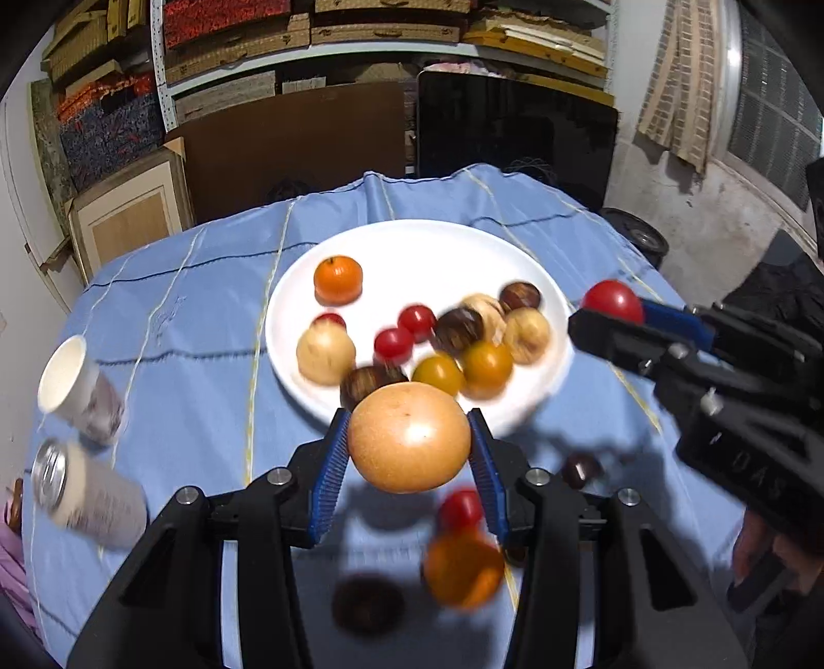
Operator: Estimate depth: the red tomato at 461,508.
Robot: 15.7 centimetres
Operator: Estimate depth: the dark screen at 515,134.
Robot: 99.2 centimetres
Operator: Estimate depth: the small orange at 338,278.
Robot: 26.8 centimetres
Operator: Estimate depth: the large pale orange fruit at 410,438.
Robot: 9.5 centimetres
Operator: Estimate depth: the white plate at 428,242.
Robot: 33.6 centimetres
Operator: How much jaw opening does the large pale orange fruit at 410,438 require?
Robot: 4.2 centimetres
